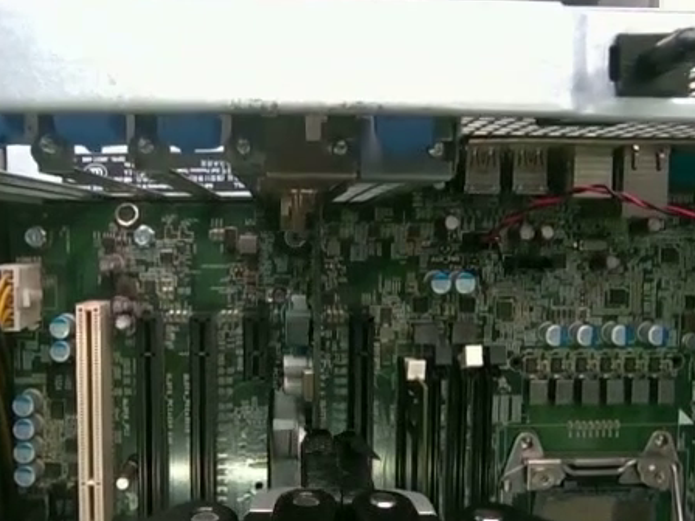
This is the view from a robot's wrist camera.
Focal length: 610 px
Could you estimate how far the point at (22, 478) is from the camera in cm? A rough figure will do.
22 centimeters.
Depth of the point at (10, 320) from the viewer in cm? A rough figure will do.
20 centimeters.
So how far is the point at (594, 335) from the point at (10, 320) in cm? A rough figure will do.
22 centimeters.
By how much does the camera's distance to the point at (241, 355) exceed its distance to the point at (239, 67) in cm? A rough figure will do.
15 centimeters.
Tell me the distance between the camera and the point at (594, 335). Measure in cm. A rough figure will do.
25 centimeters.
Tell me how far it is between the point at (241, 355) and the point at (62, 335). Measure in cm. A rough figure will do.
7 centimeters.
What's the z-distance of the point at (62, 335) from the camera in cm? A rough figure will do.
22 centimeters.
